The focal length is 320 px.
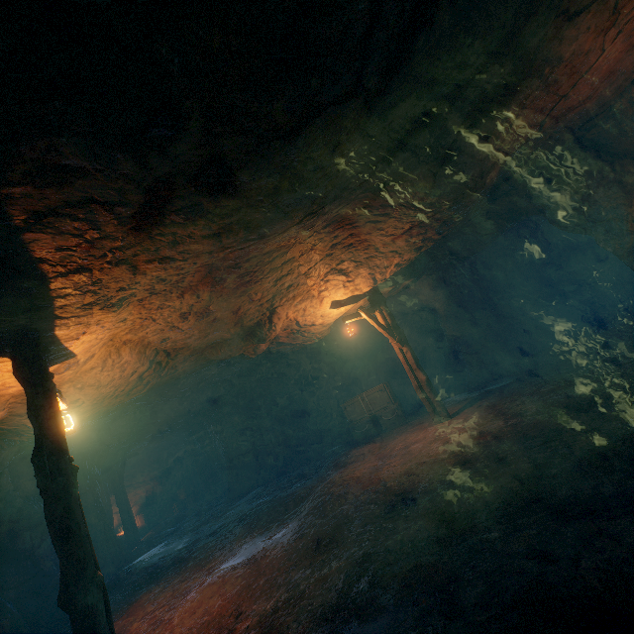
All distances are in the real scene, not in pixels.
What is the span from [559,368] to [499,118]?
7.71 m

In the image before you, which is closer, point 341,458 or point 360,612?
point 360,612

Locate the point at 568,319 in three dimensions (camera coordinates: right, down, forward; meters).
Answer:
(13.37, 0.13, 16.88)

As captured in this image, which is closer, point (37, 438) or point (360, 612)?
point (360, 612)

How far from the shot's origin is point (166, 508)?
66.2 ft

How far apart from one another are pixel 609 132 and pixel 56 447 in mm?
12891

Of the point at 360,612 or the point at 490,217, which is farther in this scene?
the point at 490,217

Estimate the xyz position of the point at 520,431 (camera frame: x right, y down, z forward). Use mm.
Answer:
(3956, 2223, 6160)

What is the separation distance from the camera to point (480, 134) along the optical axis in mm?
5277

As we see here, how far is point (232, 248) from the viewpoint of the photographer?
549cm

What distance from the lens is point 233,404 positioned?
50.7 feet

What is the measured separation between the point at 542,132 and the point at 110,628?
1115 centimetres

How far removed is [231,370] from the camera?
14320 millimetres

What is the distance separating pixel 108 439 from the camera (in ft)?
42.7

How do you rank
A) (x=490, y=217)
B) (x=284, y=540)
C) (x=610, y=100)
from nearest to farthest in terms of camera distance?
(x=284, y=540) < (x=610, y=100) < (x=490, y=217)

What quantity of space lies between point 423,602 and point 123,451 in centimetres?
1691

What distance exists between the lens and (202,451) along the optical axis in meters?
19.9

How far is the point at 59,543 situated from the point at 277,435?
12.3 meters

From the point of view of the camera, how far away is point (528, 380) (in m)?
9.70

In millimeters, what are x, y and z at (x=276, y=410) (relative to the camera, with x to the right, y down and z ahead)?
(-2106, 4914, 16641)

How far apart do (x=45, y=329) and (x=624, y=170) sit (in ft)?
43.1

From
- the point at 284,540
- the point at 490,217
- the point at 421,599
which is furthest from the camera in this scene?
the point at 490,217

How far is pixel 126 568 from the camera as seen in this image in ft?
34.5
